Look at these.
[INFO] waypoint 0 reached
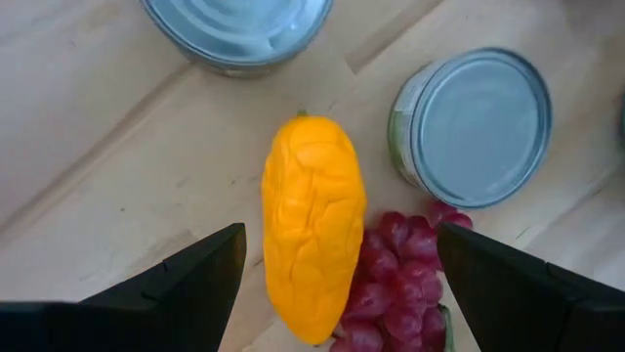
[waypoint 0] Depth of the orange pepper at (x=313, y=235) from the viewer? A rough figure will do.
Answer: It's about 6 inches away.
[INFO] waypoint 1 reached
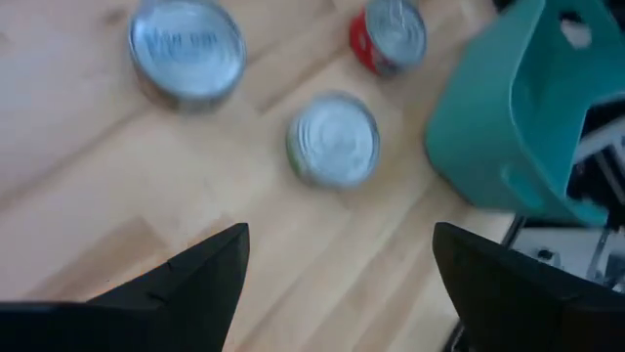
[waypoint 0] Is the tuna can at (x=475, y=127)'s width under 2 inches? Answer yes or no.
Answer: No
